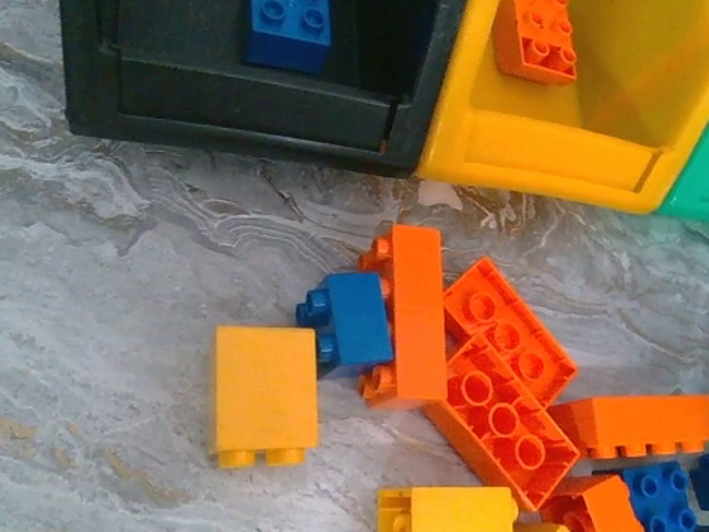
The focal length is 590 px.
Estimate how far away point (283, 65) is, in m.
0.24
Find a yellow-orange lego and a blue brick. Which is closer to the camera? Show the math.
Yellow-orange lego: at (265, 367), depth ~ 18.5 cm
Blue brick: at (289, 14), depth ~ 22.9 cm
Comparison: 18.5 < 22.9
Closer to the camera: yellow-orange lego
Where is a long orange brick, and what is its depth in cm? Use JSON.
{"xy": [404, 256], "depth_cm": 21.2}
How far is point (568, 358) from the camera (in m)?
0.25
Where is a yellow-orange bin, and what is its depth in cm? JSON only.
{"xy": [609, 139], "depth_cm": 24.2}
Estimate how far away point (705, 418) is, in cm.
24.7
